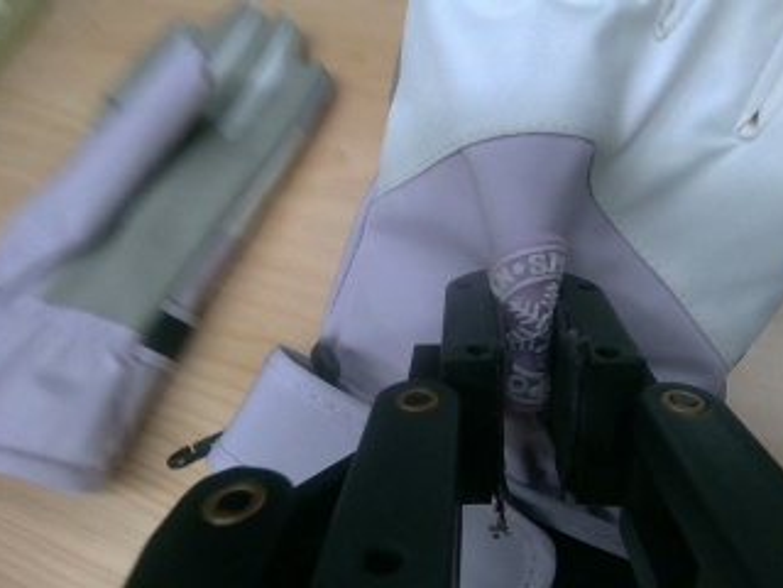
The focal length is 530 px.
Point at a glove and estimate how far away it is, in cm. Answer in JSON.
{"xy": [72, 314], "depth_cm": 21.1}
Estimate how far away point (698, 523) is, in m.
0.054
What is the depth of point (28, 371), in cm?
20.2
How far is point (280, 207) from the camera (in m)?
0.257
